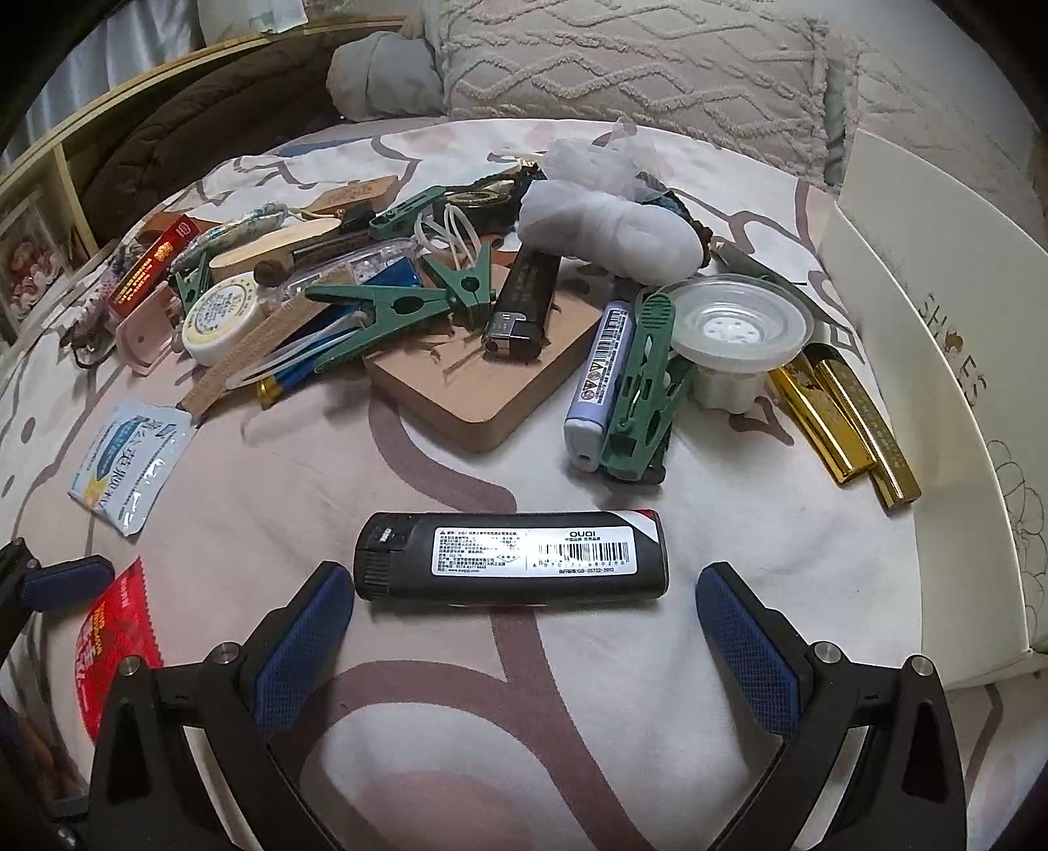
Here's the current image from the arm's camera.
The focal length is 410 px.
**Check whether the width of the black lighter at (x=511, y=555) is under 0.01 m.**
no

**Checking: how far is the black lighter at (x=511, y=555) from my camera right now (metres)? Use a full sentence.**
Looking through the camera, the black lighter at (x=511, y=555) is about 0.093 m away.

